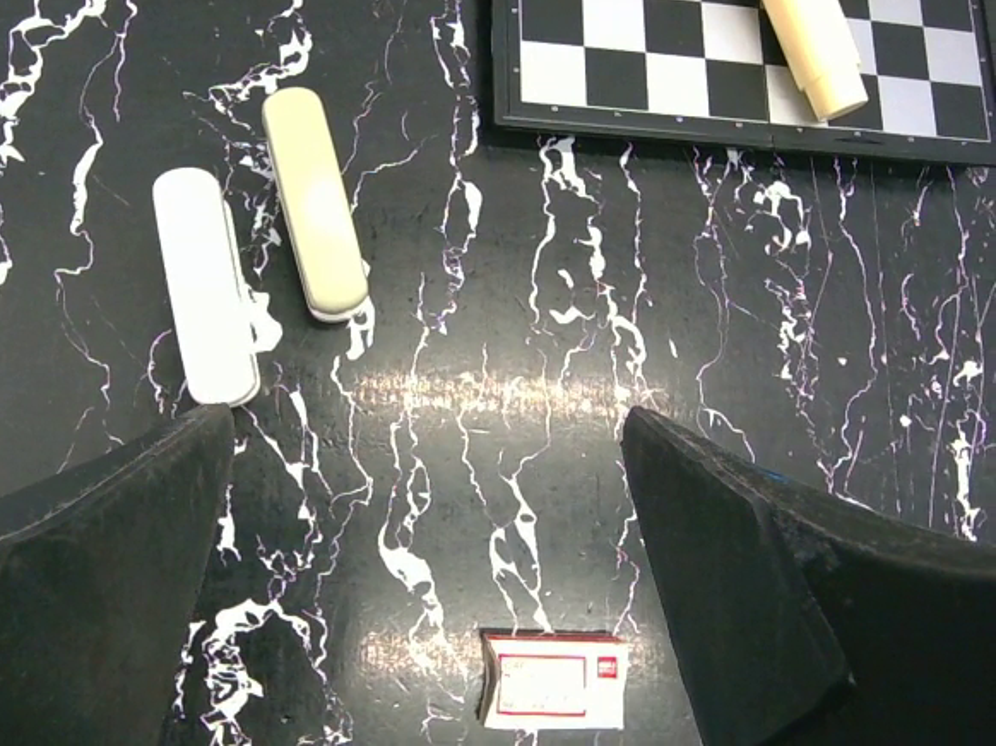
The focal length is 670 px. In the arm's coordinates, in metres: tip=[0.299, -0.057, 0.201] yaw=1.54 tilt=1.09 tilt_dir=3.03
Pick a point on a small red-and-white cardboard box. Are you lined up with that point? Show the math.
Small red-and-white cardboard box: at (548, 681)
Where the gripper would land if lowered straight down: (370, 454)
Offset right in the picture ≈ 0.085 m
Offset up in the picture ≈ -0.104 m
Picture right, in the arm's axes = (cos(yaw), sin(yaw)) = (cos(1.54), sin(1.54)) = (0.031, 1.000)
Picture up, in the arm's axes = (-sin(yaw), cos(yaw)) = (-1.000, 0.031)
Move = offset right × picture right + offset up × picture up = 0.085 × (0.031, 1.000) + (-0.104) × (-1.000, 0.031) = (0.107, 0.082) m
New position = tip + move = (0.299, -0.057) + (0.107, 0.082) = (0.406, 0.025) m
Length of the move = √(0.107² + 0.082²) = 0.135 m
Lined up (within 0.02 m)? 0.135 ≥ 0.02, so no
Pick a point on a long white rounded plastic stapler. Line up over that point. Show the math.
Long white rounded plastic stapler: at (206, 288)
Where the gripper would land if lowered straight down: (370, 454)
Offset right in the picture ≈ -0.075 m
Offset up in the picture ≈ 0.068 m
Picture right, in the arm's axes = (cos(yaw), sin(yaw)) = (cos(1.54), sin(1.54)) = (0.031, 1.000)
Picture up, in the arm's axes = (-sin(yaw), cos(yaw)) = (-1.000, 0.031)
Move = offset right × picture right + offset up × picture up = -0.075 × (0.031, 1.000) + 0.068 × (-1.000, 0.031) = (-0.070, -0.073) m
New position = tip + move = (0.299, -0.057) + (-0.070, -0.073) = (0.229, -0.130) m
Length of the move = √((-0.070)² + (-0.073)²) = 0.101 m
Lined up already (within 0.02 m)? 0.101 ≥ 0.02, so no
